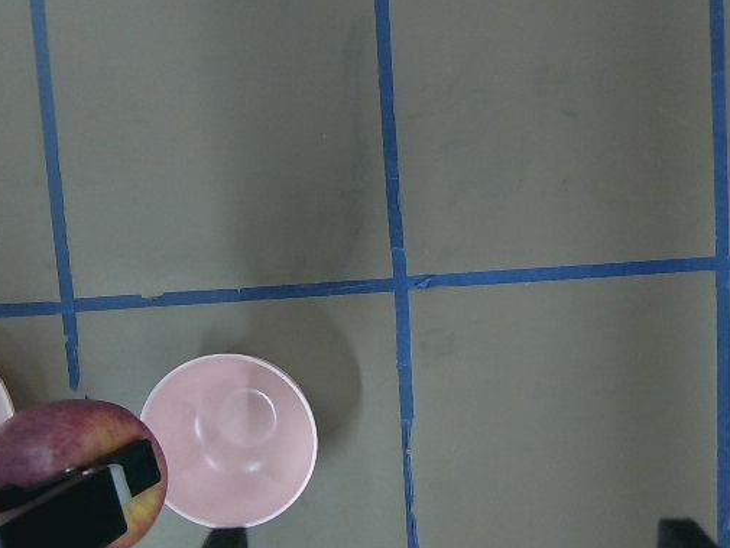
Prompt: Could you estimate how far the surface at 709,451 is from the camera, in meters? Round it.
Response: About 0.49 meters from the camera.

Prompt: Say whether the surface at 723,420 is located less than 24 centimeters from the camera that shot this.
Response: No

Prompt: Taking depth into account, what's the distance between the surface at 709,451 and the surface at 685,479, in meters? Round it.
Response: It comes to 0.03 meters.

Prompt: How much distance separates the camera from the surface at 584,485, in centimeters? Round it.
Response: It's about 50 centimeters away.

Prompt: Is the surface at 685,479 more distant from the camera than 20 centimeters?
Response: Yes

